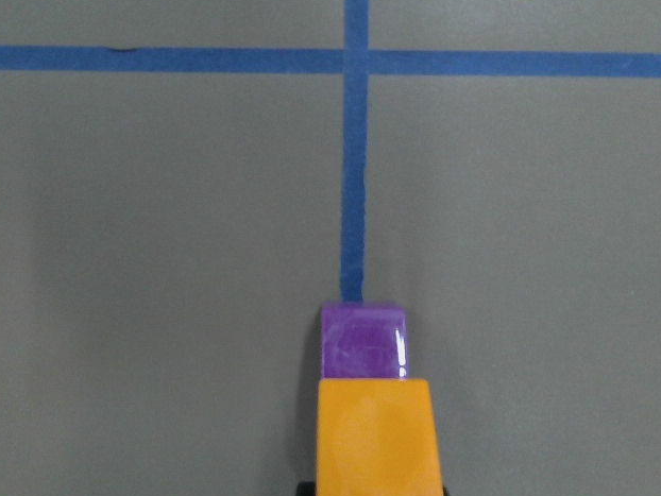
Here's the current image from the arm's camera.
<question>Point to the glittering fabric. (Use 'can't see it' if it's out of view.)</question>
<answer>can't see it</answer>
<question>How far back from the lens is the orange trapezoid? No need to be exact. (Use 'can't see it' if it's out of view.)</question>
<answer>0.14m</answer>
<question>Locate the purple block and estimate the distance from the camera (m). (Use 'can't see it' if it's out of view.)</question>
<answer>[361, 341], 0.18m</answer>
